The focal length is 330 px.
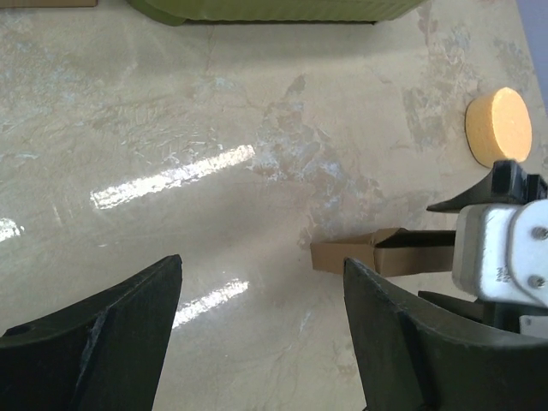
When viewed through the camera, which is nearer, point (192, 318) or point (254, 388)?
point (192, 318)

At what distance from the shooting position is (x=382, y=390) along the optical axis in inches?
3.72

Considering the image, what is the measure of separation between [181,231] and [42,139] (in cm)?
11.2

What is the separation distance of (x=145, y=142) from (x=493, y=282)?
0.239 metres

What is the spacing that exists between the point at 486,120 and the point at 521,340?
0.471 metres

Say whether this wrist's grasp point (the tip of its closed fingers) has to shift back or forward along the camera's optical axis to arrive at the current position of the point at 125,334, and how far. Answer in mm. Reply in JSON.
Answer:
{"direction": "back", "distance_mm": 55}

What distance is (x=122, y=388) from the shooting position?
91 millimetres

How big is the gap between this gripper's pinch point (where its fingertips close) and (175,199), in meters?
0.139

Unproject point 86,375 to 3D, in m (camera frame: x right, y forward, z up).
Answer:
(-0.043, 0.074, -0.038)

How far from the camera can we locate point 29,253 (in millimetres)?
213

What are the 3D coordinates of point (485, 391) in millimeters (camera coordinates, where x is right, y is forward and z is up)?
(33, 53, -30)

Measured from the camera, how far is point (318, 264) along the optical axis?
31.4 centimetres

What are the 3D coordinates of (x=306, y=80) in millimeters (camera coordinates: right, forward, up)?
(28, 338, 130)

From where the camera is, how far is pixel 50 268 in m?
0.217

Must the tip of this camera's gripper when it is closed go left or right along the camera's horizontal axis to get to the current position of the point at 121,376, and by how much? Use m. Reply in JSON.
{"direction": "left", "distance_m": 0.035}

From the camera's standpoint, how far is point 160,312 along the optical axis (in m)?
0.120

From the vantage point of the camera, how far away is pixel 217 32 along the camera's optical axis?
0.292m

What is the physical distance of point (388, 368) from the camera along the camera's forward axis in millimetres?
89

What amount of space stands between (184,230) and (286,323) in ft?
0.408

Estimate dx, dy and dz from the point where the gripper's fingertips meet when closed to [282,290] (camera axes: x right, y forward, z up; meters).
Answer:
(0.011, 0.154, -0.050)

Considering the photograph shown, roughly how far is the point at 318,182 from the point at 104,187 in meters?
0.191

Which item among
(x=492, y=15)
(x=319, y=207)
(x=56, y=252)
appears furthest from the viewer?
(x=492, y=15)

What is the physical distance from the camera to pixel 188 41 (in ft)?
0.914

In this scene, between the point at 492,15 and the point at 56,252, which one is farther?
the point at 492,15

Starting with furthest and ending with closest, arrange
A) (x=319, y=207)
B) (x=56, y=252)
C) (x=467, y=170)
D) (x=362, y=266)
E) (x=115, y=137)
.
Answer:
(x=467, y=170)
(x=319, y=207)
(x=115, y=137)
(x=56, y=252)
(x=362, y=266)

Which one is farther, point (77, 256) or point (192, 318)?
point (192, 318)

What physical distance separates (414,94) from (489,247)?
13.19 inches
